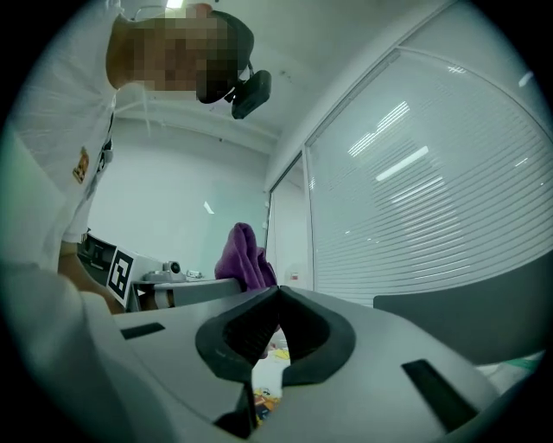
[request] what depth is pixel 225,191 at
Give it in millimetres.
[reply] 1788 millimetres
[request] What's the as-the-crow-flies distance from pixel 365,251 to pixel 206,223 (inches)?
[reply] 65.8 inches
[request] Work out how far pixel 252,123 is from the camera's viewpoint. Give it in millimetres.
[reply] 2078 millimetres
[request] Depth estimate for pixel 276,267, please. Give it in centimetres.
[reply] 192.2 centimetres
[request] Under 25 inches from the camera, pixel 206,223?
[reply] No
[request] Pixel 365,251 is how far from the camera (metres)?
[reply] 0.505 metres
